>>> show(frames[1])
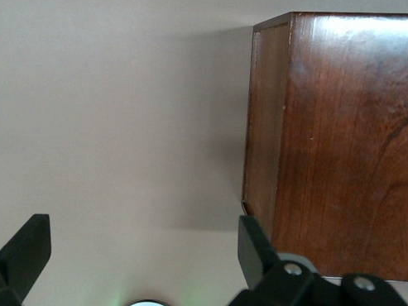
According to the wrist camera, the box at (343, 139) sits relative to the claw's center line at 0.6 centimeters up.
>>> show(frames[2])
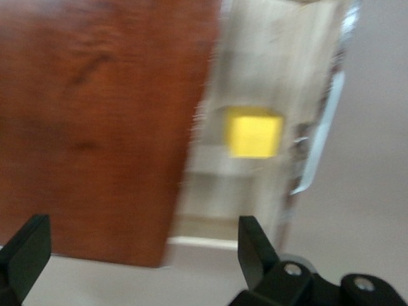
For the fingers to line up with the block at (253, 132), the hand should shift 12.1 centimeters to the right.
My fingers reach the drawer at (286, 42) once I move 16.2 centimeters to the right, 12.7 centimeters up and 24.8 centimeters forward.
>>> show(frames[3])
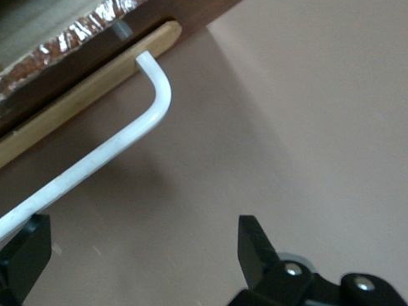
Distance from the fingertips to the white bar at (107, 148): 4.8 centimeters.
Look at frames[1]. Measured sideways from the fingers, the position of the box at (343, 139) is 23.1 centimeters to the right.
